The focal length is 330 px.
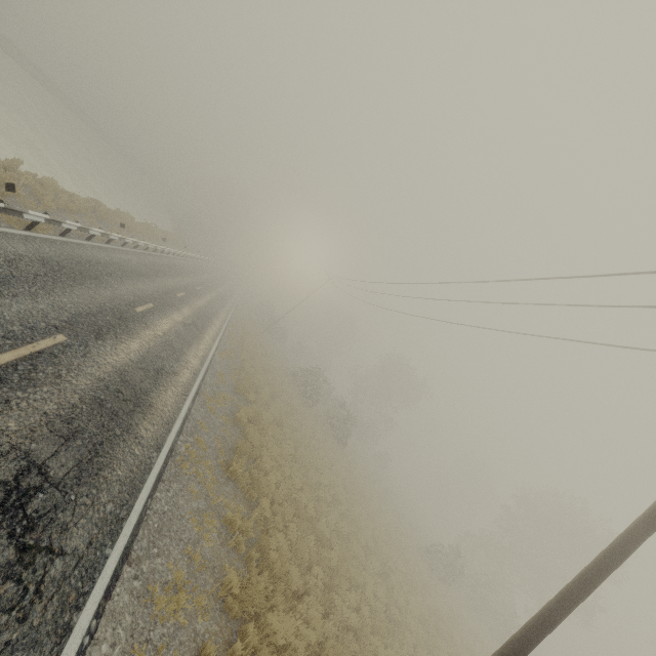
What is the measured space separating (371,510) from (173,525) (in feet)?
59.5

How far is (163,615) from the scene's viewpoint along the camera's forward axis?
17.7 ft

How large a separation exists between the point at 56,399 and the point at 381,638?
11.7 meters

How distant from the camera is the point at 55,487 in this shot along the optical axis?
16.9 ft

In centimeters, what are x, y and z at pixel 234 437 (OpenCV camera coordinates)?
(-366, 426, 1281)

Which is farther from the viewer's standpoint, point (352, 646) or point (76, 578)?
point (352, 646)

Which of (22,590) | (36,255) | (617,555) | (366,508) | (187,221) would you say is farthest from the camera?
(187,221)

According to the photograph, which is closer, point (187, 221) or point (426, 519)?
point (426, 519)

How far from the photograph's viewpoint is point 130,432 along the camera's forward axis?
7.61 m

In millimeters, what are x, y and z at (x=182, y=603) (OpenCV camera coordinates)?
(-2503, 4749, 5660)

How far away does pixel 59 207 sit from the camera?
48.4ft

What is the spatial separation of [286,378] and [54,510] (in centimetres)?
2731

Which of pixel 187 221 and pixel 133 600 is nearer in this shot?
pixel 133 600

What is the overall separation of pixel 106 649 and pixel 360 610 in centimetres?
954

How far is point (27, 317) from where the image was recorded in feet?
24.2

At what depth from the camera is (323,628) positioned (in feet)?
26.1

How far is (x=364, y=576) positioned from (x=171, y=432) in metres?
9.70

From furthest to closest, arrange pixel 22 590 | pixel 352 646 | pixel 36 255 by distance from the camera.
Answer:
pixel 36 255
pixel 352 646
pixel 22 590

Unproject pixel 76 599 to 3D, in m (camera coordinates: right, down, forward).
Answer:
(-3.36, 3.62, 4.38)

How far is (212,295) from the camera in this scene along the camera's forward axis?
31.4 meters

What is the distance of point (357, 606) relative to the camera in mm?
11133

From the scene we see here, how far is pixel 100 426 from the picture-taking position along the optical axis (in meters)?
6.90
